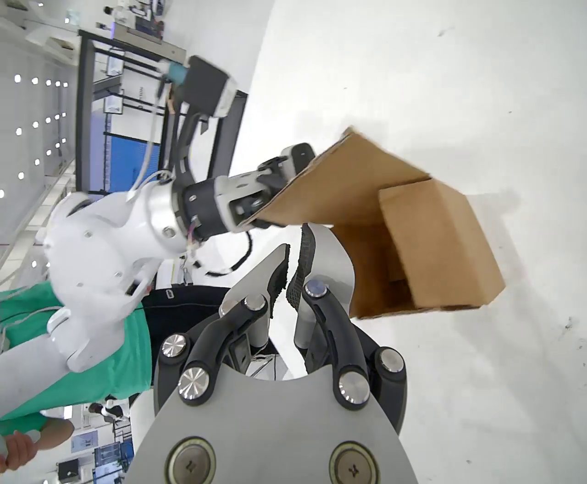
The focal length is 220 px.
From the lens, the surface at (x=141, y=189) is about two hundred five millimetres away.
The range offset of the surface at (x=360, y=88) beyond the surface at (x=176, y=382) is two hundred one millimetres.
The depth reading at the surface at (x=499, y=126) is one hundred sixty millimetres.
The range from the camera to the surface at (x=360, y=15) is two hundred fifty-seven millimetres.
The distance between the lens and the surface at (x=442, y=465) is one hundred eighty-three millimetres.
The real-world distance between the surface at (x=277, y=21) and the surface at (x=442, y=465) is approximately six hundred eighty-two millimetres.
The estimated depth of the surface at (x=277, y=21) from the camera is three hundred ninety-eight millimetres.
